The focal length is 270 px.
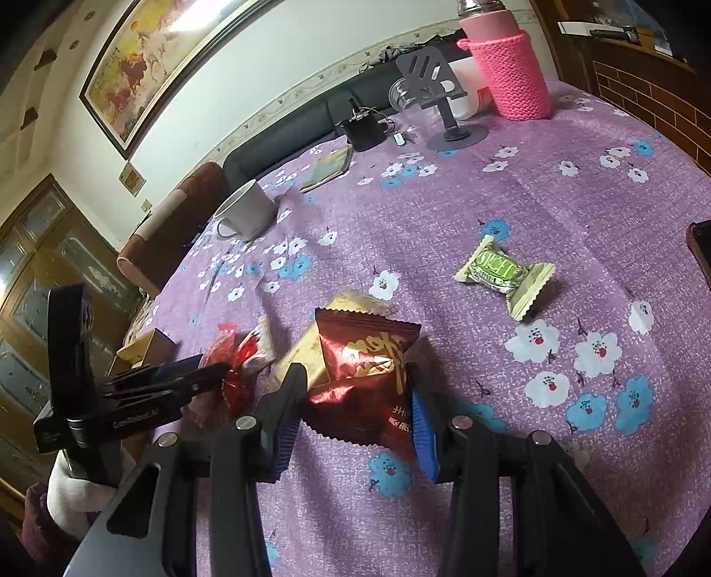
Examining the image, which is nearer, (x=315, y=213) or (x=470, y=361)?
(x=470, y=361)

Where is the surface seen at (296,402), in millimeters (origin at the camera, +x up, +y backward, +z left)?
(-39, -96, 22)

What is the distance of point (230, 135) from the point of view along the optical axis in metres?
1.463

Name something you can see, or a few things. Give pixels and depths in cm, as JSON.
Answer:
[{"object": "dark red foil packet", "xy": [368, 355], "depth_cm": 10.7}, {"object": "green-and-cream candy", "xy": [507, 275], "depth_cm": 11.8}]

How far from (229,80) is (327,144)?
1409 millimetres

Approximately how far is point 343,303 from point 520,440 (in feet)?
0.438

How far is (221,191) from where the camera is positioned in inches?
63.40

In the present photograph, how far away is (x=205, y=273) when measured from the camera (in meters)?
0.398

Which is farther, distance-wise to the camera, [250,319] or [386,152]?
[386,152]

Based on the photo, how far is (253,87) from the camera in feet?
3.955

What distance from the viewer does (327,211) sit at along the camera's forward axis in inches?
11.96

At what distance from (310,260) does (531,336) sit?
185 mm

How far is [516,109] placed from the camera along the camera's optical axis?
221mm

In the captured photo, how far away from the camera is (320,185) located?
14.80 inches

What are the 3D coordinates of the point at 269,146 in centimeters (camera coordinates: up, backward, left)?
(85.7, -131.7, 47.6)

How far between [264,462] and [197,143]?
215.6cm

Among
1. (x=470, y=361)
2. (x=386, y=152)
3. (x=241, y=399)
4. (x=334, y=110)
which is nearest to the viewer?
(x=470, y=361)

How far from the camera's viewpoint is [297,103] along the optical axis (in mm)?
1294
